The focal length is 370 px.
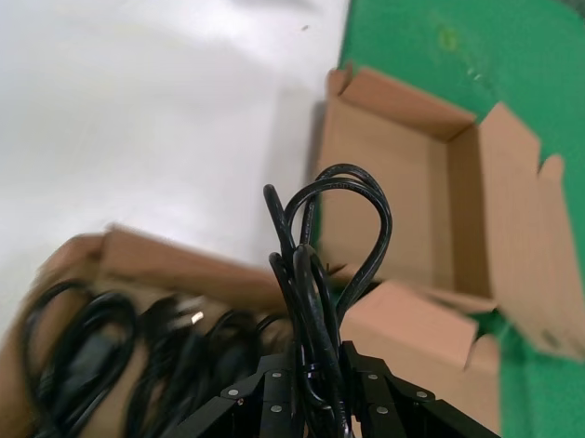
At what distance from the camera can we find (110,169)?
0.34 meters

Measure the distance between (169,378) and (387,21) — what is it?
22.19 inches

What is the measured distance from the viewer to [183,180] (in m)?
0.36

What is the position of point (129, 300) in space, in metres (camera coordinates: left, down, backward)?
(0.129, 0.065, -0.288)

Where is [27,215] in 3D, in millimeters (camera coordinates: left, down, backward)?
(222, -3, -303)

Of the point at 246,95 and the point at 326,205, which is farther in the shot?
the point at 246,95

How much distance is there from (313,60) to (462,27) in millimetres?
329

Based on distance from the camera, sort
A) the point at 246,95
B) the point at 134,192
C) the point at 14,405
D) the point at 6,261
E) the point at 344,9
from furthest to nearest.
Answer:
the point at 344,9
the point at 246,95
the point at 134,192
the point at 6,261
the point at 14,405

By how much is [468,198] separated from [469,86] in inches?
9.34

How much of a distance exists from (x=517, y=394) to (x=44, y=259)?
1.621 ft

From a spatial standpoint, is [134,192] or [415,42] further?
[415,42]

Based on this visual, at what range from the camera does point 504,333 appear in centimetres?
41.7

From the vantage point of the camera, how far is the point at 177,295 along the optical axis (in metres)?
0.31

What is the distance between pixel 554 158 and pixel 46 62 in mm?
684

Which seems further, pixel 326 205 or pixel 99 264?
pixel 326 205

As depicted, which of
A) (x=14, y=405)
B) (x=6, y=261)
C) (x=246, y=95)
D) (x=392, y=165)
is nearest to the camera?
(x=14, y=405)

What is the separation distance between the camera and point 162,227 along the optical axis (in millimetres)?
338

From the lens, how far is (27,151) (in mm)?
321

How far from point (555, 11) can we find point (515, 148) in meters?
0.49

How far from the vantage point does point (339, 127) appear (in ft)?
1.45

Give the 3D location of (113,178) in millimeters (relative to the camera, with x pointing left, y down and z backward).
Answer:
(166, -38, -339)

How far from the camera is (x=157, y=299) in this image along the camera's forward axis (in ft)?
1.00

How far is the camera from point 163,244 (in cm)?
27.1
